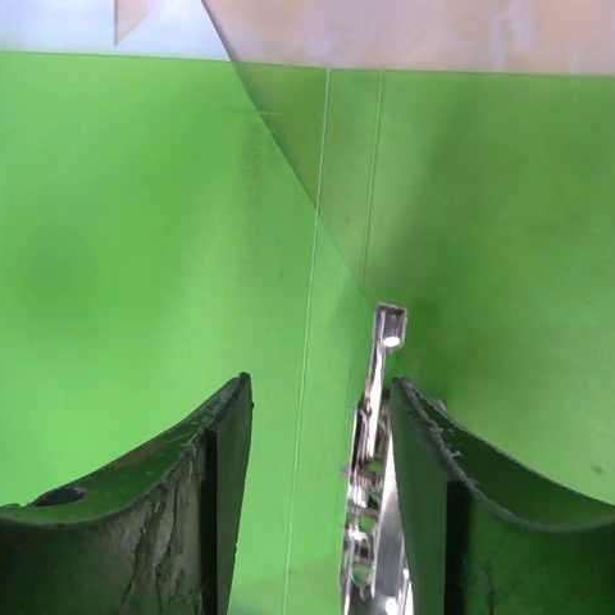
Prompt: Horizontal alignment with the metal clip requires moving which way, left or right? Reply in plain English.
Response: The answer is right.

